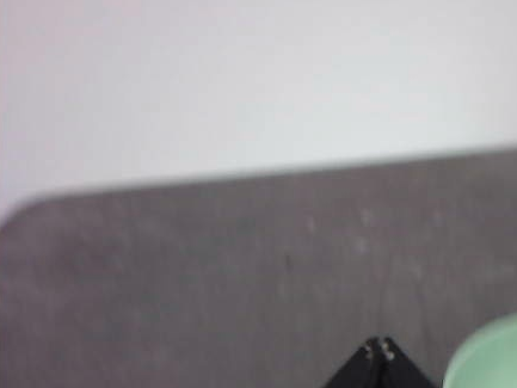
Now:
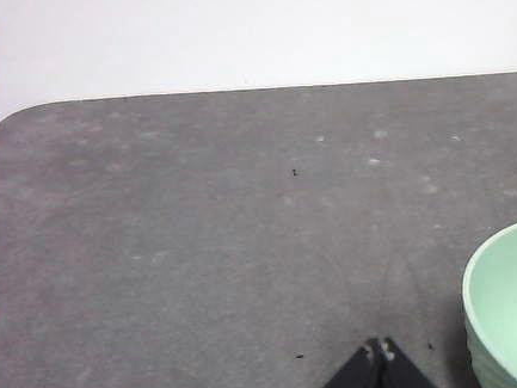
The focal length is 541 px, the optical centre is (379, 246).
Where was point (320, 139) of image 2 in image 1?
[311, 224]
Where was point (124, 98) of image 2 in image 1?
[124, 187]
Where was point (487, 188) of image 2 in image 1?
[468, 271]
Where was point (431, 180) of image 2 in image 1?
[416, 265]
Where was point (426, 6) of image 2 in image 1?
[406, 95]
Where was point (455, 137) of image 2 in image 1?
[437, 220]
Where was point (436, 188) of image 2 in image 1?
[420, 272]
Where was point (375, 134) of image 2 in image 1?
[362, 218]
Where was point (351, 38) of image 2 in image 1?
[338, 125]
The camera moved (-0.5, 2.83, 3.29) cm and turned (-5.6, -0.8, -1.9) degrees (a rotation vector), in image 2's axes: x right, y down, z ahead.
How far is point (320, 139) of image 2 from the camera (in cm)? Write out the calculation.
In image 1: (311, 224)
Lens distortion: small
With the camera's turn undone = (311, 224) rotated by (5.6, 0.8, 1.9) degrees = (320, 169)
Parallax in y = 169 - 139 = 30 px
Pixels from centre = 169 - 246 = -77 px
Depth = (focal length * move down - pixels from centre * move ahead) / parallax = (541 * 2.83 - (-77) * 3.29) / 30 = (1531.03 - (-253.33)) / 30 = 1784.36 / 30 = 59.5 cm
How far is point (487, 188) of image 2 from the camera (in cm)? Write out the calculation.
In image 1: (468, 271)
Lens distortion: small
With the camera's turn undone = (468, 271) rotated by (5.6, 0.8, 1.9) degrees = (476, 221)
Parallax in y = 221 - 188 = 33 px
Pixels from centre = 221 - 246 = -25 px
Depth = (focal length * move down - pixels from centre * move ahead) / parallax = (541 * 2.83 - (-25) * 3.29) / 33 = (1531.03 - (-82.25)) / 33 = 1613.28 / 33 = 48.9 cm
